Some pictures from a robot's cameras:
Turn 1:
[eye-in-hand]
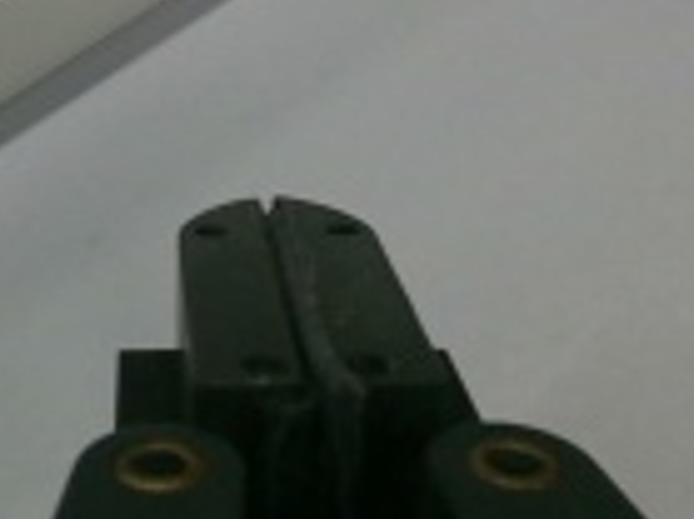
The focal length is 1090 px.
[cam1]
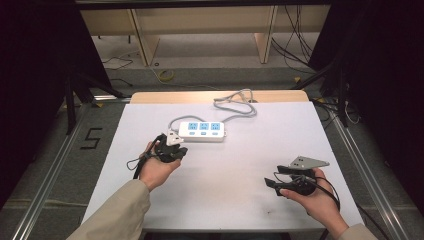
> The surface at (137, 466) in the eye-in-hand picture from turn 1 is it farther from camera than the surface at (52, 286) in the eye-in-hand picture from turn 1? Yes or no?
no
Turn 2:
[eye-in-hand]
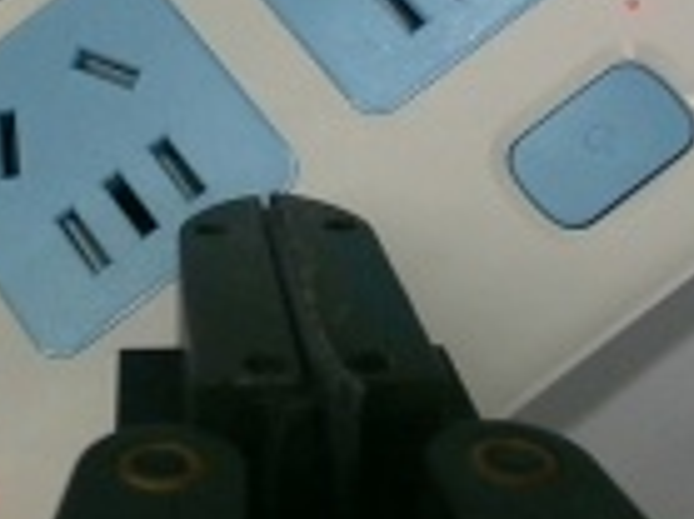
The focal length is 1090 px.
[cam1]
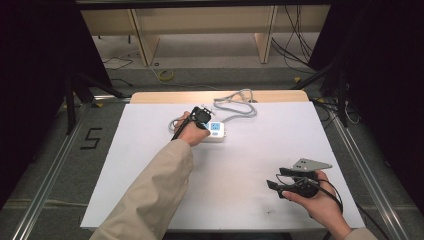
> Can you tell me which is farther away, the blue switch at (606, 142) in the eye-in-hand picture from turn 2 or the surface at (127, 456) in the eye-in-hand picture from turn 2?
blue switch at (606, 142) in the eye-in-hand picture from turn 2
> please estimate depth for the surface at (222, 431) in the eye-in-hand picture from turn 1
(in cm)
8.2
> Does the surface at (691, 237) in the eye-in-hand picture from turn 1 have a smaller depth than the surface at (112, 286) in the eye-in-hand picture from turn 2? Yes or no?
no
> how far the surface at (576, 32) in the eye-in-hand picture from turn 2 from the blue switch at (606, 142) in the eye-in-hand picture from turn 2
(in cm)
1.2
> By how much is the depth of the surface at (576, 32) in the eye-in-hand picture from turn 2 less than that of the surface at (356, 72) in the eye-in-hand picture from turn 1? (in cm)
9.4
